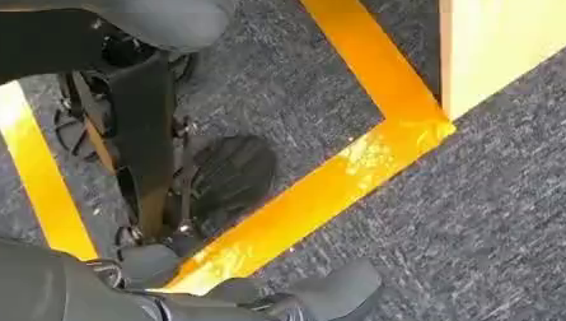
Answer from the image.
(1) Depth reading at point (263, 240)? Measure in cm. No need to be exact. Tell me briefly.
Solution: In camera coordinates, point (263, 240) has a depth of 67 cm.
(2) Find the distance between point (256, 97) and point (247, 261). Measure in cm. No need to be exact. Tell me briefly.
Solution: From point (256, 97) to point (247, 261) it is 21 cm.
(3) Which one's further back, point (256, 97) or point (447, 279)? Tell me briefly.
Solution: Comparing point (256, 97) with point (447, 279), the object at greater depth is point (256, 97).
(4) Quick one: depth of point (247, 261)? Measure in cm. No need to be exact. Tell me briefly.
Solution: The depth of point (247, 261) is 67 cm.
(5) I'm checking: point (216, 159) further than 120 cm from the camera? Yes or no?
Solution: No.
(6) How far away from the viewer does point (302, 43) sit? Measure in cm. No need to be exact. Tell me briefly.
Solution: Point (302, 43) sits 72 cm from the camera.
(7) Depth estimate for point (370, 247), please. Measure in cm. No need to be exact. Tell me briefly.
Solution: Point (370, 247) is at a depth of 64 cm.
